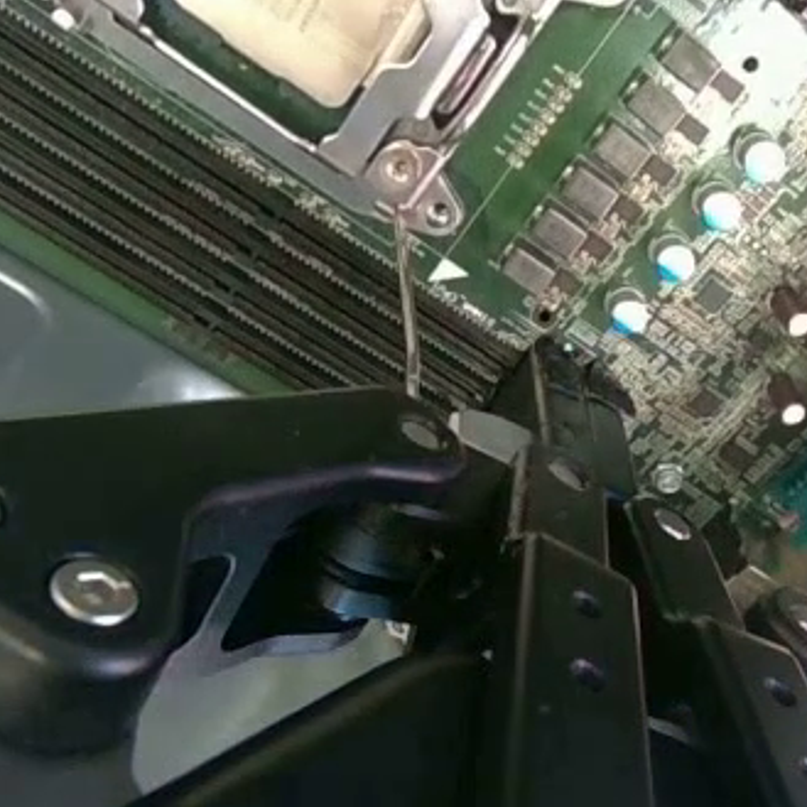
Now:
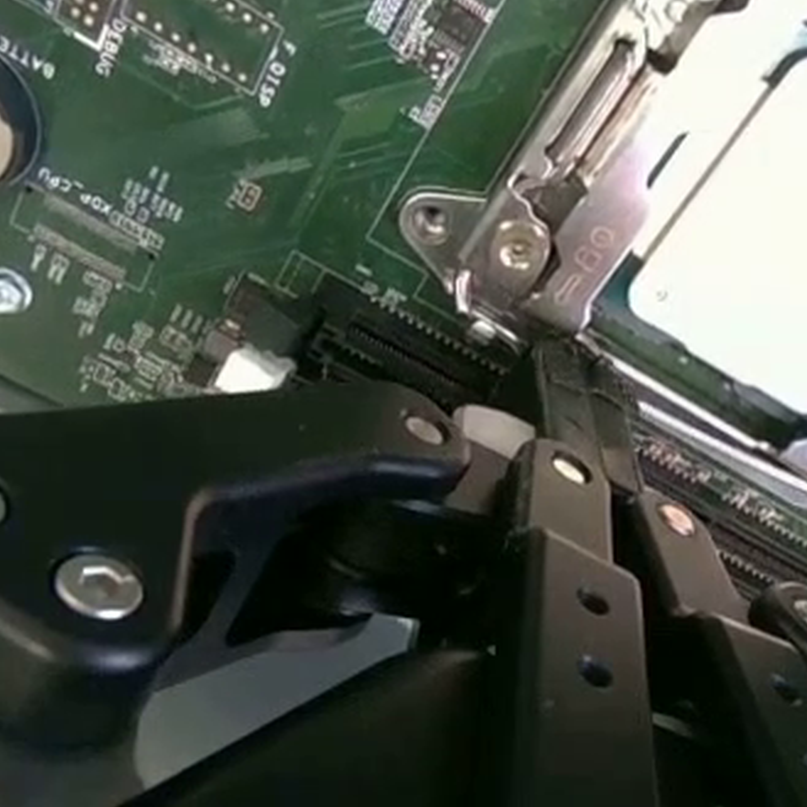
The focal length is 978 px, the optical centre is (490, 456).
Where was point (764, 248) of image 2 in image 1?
out of view
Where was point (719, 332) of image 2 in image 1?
[248, 26]
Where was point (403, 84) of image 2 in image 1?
out of view
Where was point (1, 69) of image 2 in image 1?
out of view
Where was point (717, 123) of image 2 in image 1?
out of view
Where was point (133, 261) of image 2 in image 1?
out of view
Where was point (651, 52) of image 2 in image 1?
out of view
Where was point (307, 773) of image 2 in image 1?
on the gripper
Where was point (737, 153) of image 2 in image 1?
out of view
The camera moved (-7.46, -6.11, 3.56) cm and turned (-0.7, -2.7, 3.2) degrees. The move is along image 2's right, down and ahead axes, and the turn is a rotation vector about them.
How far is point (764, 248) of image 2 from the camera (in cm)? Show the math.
Match in image 1: out of view, so can't triangulate
Depth by eye ≈ 13.7 cm
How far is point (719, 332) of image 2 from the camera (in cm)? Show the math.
Match in image 1: (248, 26)
Lens distortion: small
Corrected for the turn = (248, 26) rotated by (0.7, 2.7, -3.2) degrees = (271, 29)
Disparity in x = 271 − 719 = -448 px
Pixels from centre = 271 − 490 = -219 px
Depth = (focal length × move right − pixels from centre × move ahead) ÷ disparity = (978 × (-7.46) − (-219) × 3.56) ÷ (-448) = (-7295.88 − (-779.64)) ÷ (-448) = -6516.24 ÷ (-448) = 14.5 cm
